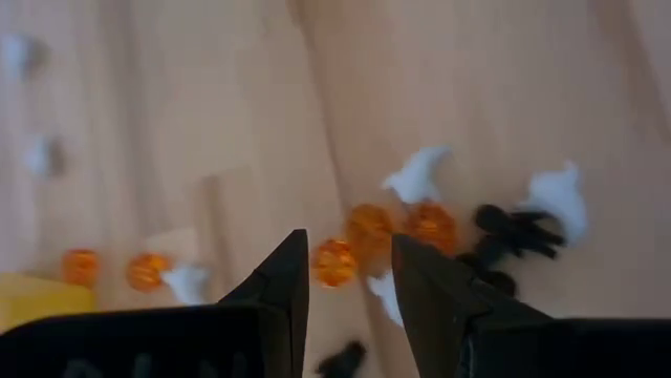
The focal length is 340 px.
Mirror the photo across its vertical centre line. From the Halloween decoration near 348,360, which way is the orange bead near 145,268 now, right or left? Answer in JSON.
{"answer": "right"}

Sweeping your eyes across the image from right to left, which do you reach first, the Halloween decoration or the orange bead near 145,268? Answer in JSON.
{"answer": "the Halloween decoration"}

